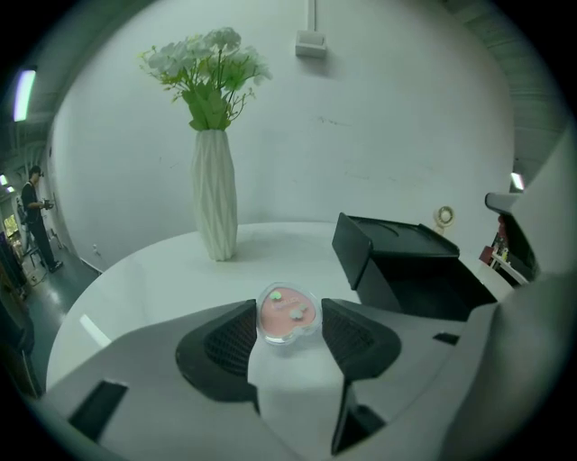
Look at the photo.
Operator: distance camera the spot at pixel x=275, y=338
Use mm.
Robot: 86
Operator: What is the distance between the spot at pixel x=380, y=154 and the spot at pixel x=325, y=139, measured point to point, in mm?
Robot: 192
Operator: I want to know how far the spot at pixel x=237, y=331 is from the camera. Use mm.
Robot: 67
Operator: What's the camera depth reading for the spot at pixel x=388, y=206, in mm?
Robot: 433
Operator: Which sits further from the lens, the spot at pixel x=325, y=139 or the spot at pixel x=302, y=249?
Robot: spot at pixel x=325, y=139
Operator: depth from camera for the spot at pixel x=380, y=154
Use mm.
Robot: 362
